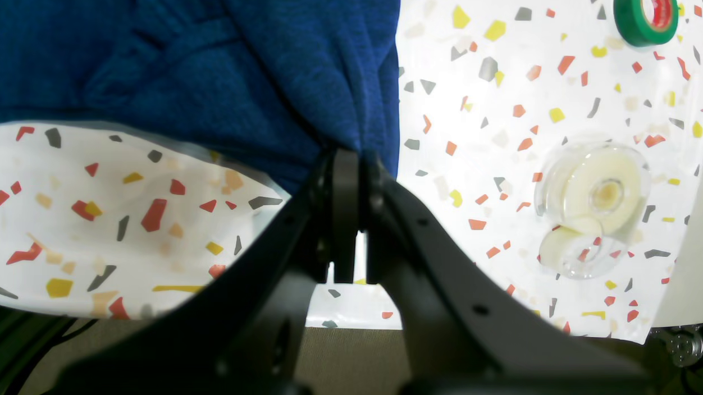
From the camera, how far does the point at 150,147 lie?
172 mm

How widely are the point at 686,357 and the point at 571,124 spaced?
0.66m

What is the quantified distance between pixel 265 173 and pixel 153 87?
68mm

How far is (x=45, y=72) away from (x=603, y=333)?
42.6 cm

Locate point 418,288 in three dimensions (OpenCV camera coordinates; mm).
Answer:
(15, 21, 69)

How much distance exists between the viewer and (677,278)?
296 mm

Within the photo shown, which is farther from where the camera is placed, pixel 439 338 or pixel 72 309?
pixel 72 309

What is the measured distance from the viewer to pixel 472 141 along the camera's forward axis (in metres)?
0.21

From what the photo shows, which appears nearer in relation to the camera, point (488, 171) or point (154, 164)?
point (154, 164)

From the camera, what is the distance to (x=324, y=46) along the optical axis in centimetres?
12.8

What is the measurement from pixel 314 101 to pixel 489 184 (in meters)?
0.15

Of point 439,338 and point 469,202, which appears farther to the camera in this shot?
point 469,202

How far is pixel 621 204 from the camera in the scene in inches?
9.19

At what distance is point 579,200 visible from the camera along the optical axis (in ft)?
0.71

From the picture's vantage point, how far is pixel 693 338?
1.726 feet

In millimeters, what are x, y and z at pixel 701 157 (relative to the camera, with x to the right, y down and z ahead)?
(289, -33, 247)

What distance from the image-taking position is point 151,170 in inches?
6.86

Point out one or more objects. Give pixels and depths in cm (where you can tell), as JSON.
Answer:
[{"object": "clear tape dispenser", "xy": [591, 204]}, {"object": "t-shirt", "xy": [229, 70], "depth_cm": 14.3}, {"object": "green tape roll", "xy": [646, 19], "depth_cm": 20.0}]
